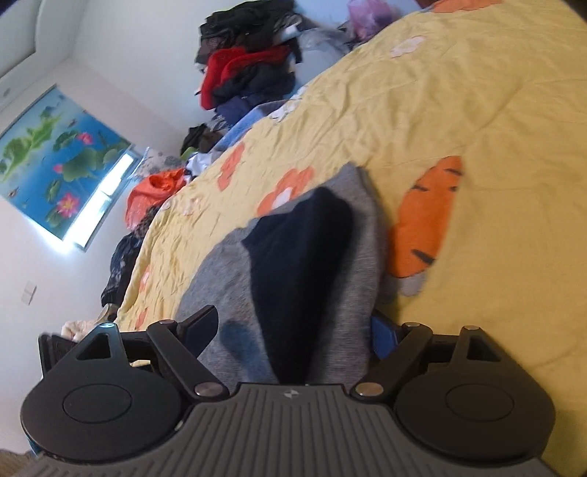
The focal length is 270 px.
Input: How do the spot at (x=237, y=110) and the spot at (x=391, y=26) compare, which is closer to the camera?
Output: Comparing the spot at (x=237, y=110) with the spot at (x=391, y=26), the nearer to the camera is the spot at (x=391, y=26).
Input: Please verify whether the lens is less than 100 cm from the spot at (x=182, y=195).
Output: Yes
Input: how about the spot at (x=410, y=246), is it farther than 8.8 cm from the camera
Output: Yes
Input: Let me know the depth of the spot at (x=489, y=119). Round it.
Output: The camera sees the spot at (x=489, y=119) at a depth of 14 cm.
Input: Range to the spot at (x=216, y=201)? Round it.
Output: Looking through the camera, the spot at (x=216, y=201) is about 54 cm away.
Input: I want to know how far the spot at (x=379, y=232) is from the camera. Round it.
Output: Measured from the camera, the spot at (x=379, y=232) is 15 cm away.
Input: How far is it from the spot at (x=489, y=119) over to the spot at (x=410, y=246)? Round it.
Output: The direct distance between the spot at (x=489, y=119) and the spot at (x=410, y=246) works out to 11 cm.
